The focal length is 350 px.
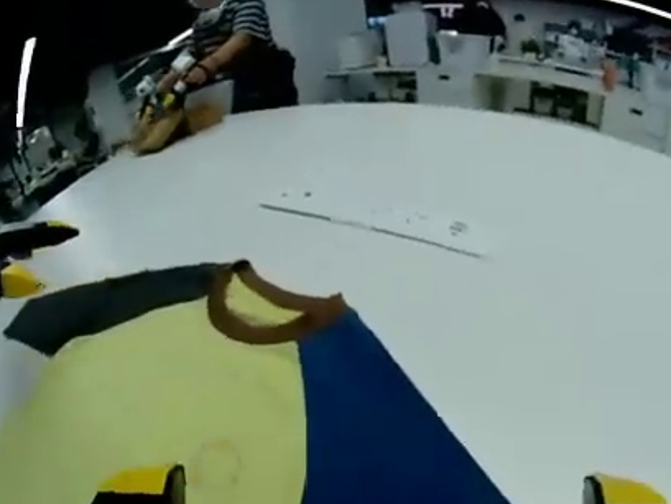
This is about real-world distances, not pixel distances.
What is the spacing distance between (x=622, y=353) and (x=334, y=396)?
0.663 feet

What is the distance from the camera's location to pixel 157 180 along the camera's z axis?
74.2 cm

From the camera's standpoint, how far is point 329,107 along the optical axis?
0.995 meters

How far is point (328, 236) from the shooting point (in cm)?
35.8

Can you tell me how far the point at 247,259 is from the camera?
353 mm

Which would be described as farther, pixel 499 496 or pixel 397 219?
pixel 397 219

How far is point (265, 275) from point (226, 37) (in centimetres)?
137.6

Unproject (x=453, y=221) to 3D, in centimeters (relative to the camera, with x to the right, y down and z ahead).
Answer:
(11.9, -3.4, 34.3)

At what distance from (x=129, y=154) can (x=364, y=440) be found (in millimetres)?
1650

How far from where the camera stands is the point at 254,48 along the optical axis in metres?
1.271

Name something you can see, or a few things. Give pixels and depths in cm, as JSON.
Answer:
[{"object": "collar", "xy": [268, 315], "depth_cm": 26.5}, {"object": "strip", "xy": [375, 219], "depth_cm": 36.9}, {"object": "black sleeve", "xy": [96, 305], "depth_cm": 34.6}, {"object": "blue sleeve", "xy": [408, 485], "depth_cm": 14.1}]

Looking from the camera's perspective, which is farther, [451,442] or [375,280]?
[375,280]

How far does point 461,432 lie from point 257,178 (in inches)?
19.27

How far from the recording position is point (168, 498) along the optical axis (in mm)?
68

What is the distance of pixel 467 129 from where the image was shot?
2.039ft

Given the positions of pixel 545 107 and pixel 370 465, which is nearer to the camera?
pixel 370 465

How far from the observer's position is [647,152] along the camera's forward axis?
50.0 centimetres

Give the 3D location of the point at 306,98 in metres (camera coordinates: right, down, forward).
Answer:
(-0.235, -1.150, 2.417)
